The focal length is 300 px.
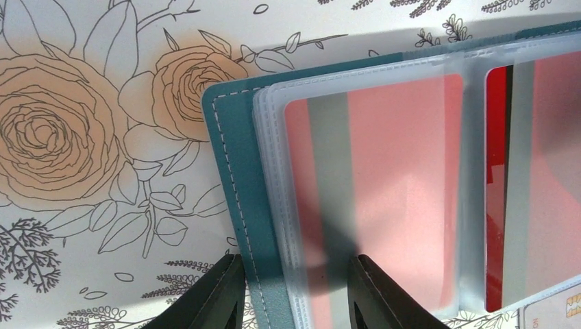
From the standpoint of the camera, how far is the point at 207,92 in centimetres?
7.8

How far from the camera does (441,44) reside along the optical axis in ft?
0.31

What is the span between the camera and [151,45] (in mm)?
77

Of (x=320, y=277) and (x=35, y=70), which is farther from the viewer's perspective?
(x=320, y=277)

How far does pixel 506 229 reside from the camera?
0.331ft

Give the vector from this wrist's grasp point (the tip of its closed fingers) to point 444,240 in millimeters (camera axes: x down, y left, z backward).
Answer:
(-8, -51, -6)

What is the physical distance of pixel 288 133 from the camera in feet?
0.26

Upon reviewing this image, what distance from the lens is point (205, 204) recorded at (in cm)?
9.0

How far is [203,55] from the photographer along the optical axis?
80 mm

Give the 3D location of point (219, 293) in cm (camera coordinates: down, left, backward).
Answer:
(3.0, 1.7, -6.7)

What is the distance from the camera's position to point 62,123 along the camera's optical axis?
0.08 metres

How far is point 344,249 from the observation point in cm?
9.3

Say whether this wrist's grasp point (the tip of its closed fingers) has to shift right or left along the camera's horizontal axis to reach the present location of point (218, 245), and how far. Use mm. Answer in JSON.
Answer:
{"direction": "left", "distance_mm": 25}

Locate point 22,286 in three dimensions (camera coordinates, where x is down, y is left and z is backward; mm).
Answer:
(36, 78, -85)

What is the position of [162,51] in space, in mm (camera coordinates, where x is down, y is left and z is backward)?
(-30, 34, -78)

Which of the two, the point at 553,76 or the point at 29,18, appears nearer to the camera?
the point at 29,18

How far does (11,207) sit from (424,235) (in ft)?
0.40

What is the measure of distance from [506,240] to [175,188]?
11.2 centimetres

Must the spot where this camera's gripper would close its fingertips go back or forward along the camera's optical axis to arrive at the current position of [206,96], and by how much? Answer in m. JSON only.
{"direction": "back", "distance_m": 0.017}

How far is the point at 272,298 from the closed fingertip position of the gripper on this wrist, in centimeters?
1.2

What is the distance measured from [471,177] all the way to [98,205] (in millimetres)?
115

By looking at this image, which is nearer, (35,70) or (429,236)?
(35,70)

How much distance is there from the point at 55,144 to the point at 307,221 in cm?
7.2

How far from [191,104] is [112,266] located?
55mm
